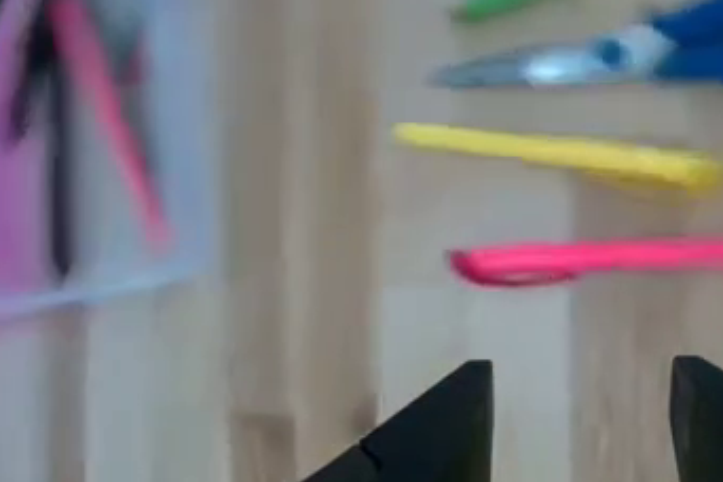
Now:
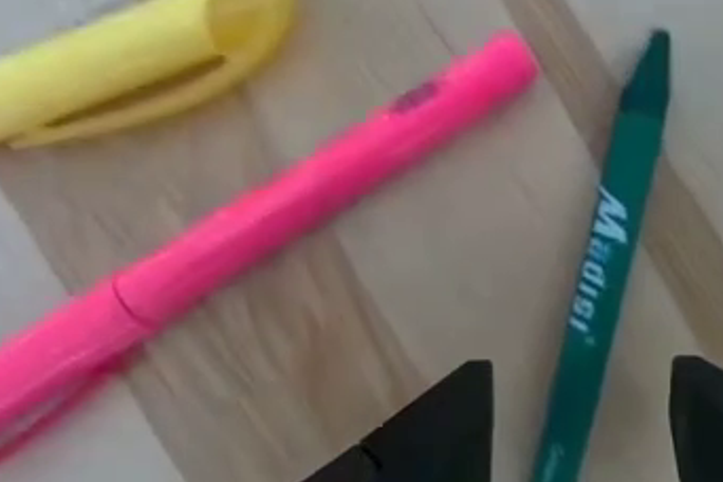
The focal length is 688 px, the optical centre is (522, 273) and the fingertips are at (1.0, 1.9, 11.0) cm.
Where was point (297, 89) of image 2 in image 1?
[705, 210]
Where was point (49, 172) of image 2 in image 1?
[595, 191]
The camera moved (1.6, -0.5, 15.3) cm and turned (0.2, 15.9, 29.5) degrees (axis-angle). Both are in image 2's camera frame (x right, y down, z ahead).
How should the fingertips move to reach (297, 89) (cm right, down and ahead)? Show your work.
Same point in image 1: (705, 210)
Lens distortion: small
Without the rotation = (705, 210) rotated by (-0.2, -15.9, -29.5) degrees = (466, 182)
Shift in x = 466 - 297 = 169 px
Pixels from centre = 466 - 522 = -56 px
Depth = (focal length * move right - pixels from centre * move ahead) / shift = (688 * 1.6 - (-56) * 15.3) / 169 = (1100.8 - (-856.8)) / 169 = 1957.6 / 169 = 11.6 cm
Right of the camera = (x - centre x) * depth / focal length = (297 - 522) * 11.6 / 688 = -3.8 cm
Down from the camera = (y - centre y) * depth / focal length = (89 - 273) * 11.6 / 688 = -3.1 cm
From the fingertips = (right, down, depth) - fingertips = (-3.8, -3.1, 11.6) - (1.0, 1.9, 11.0) = (-4.8, -5.0, 0.6) cm
If I closed now, would that point be between the fingertips? no
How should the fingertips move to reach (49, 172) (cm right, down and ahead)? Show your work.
Same point in image 1: (595, 191)
Lens distortion: small
Without the rotation = (595, 191) rotated by (-0.2, -15.9, -29.5) degrees = (361, 215)
Shift in x = 361 - 49 = 312 px
Pixels from centre = 361 - 522 = -161 px
Depth = (focal length * move right - pixels from centre * move ahead) / shift = (688 * 1.6 - (-161) * 15.3) / 312 = (1100.8 - (-2463.3)) / 312 = 3564.1 / 312 = 11.4 cm
Right of the camera = (x - centre x) * depth / focal length = (49 - 522) * 11.4 / 688 = -7.8 cm
Down from the camera = (y - centre y) * depth / focal length = (172 - 273) * 11.4 / 688 = -1.7 cm
From the fingertips = (right, down, depth) - fingertips = (-7.8, -1.7, 11.4) - (1.0, 1.9, 11.0) = (-8.8, -3.6, 0.4) cm
If I closed now, would that point be between the fingertips? no
